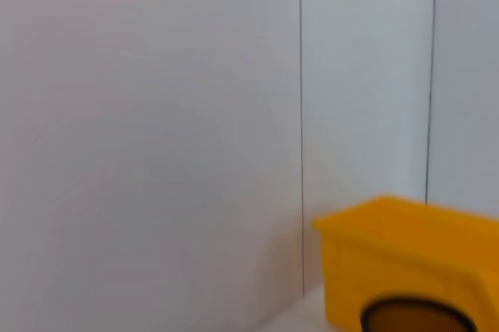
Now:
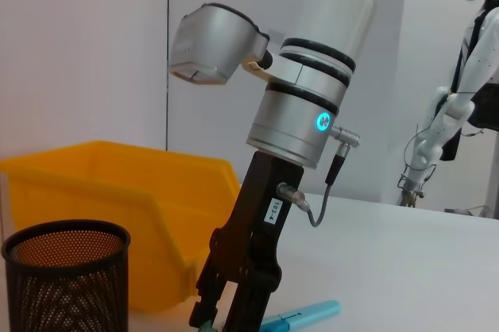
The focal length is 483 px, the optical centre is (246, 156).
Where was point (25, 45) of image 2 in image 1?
[323, 113]
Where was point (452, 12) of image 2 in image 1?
out of view
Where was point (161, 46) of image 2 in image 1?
[424, 91]
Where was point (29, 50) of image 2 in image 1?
[326, 116]
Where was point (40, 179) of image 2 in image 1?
[354, 242]
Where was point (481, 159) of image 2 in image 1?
out of view
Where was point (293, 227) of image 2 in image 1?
out of view
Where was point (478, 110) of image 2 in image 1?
out of view
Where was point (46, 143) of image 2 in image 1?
[334, 196]
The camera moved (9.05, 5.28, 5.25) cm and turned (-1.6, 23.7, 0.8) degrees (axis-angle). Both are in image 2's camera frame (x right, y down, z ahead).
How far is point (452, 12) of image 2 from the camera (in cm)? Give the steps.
In image 1: out of view, so can't triangulate
Estimated depth ≈ 212.0 cm
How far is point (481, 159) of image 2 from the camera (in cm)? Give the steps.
In image 1: out of view, so can't triangulate
Estimated depth ≈ 224.2 cm
